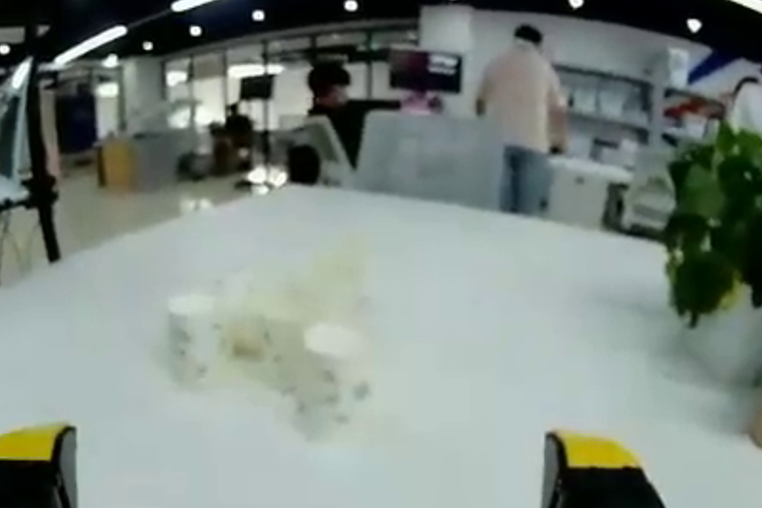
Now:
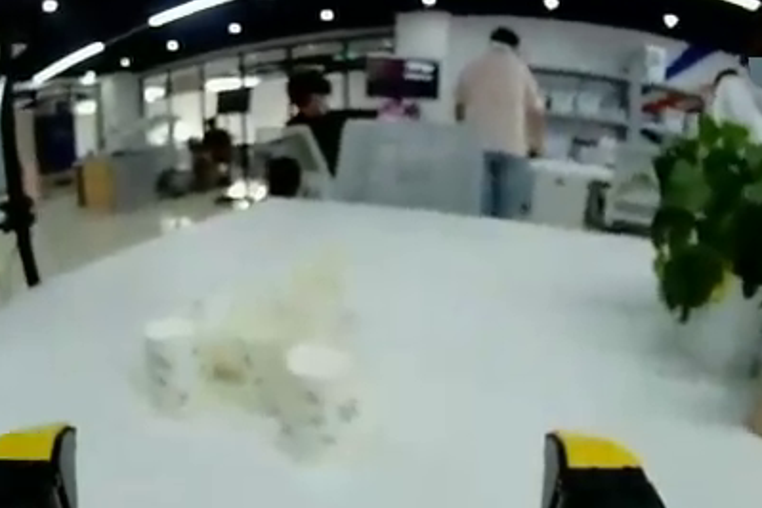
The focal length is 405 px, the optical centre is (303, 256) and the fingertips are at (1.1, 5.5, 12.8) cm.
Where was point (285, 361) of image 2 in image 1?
[304, 340]
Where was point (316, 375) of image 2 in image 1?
[333, 353]
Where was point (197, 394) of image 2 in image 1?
[217, 368]
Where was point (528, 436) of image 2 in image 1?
[534, 430]
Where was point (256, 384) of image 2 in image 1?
[275, 362]
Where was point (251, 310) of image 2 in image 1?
[270, 291]
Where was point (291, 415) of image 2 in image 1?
[307, 393]
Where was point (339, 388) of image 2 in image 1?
[355, 369]
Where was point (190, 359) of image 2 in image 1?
[210, 335]
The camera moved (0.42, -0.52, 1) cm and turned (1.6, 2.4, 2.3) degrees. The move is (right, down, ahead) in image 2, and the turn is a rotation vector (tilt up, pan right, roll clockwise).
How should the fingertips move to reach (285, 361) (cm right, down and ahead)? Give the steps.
In image 1: (304, 340)
Lens distortion: small
With the camera's turn undone = (304, 340) rotated by (-1.6, -2.4, -2.3) degrees = (291, 352)
Shift in y = 352 - 361 = -9 px, too small to triangulate
Estimated depth: about 28.6 cm
Right of the camera: about -1.3 cm
Down from the camera: about 7.6 cm
Offset = (right, down, depth) - fingertips = (-1.3, 7.6, 28.6) - (1.1, 5.5, 12.8) = (-2.4, 2.1, 15.8) cm
Between the fingers? no
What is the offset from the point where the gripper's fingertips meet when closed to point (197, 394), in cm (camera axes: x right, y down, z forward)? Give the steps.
In image 1: (217, 368)
Lens distortion: small
With the camera's turn undone = (217, 368) rotated by (-1.6, -2.4, -2.3) degrees = (203, 385)
Shift in y = 385 - 394 = -9 px, too small to triangulate
Estimated depth: about 34.4 cm
Right of the camera: about -9.7 cm
Down from the camera: about 12.6 cm
Offset = (right, down, depth) - fingertips = (-9.7, 12.6, 34.4) - (1.1, 5.5, 12.8) = (-10.8, 7.1, 21.6) cm
Between the fingers? no
